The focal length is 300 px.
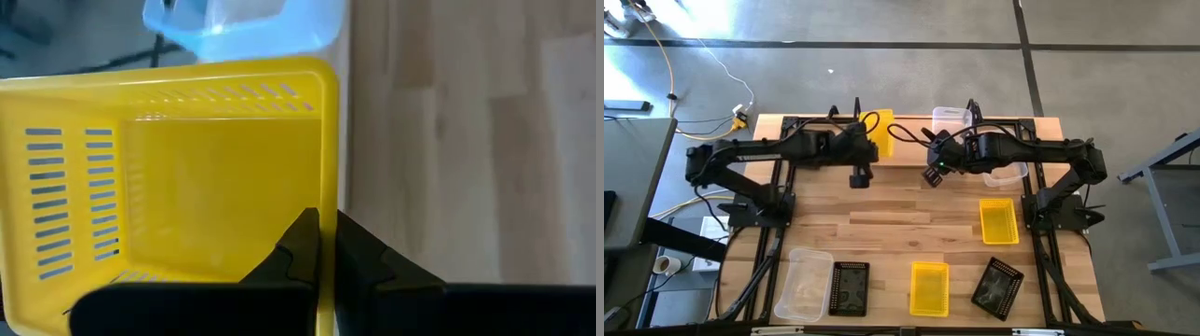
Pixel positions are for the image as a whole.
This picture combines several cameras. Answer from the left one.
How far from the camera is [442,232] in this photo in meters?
0.263

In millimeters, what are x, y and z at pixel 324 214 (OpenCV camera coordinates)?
(7, 13, 89)

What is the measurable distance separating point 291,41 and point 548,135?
24.6cm

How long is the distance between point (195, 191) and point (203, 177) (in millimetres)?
10

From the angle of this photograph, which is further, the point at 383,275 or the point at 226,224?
the point at 226,224

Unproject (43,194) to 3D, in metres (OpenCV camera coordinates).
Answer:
(-0.140, 0.013, 0.162)

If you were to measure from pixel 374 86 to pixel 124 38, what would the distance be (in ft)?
7.326

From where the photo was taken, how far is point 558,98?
24.9cm

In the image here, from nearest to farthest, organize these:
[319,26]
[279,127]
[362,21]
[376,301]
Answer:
1. [376,301]
2. [279,127]
3. [319,26]
4. [362,21]

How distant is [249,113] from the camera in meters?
0.162

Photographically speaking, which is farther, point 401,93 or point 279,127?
point 401,93

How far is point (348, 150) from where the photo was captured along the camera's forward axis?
31.4cm

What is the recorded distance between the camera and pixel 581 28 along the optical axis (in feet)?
0.833

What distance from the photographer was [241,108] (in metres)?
0.150

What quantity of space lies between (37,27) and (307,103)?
3.358 metres

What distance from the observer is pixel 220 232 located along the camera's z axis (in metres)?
0.180

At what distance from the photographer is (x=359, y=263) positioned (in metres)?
0.068

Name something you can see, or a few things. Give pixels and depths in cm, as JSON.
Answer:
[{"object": "yellow basket", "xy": [177, 177], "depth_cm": 18.8}]
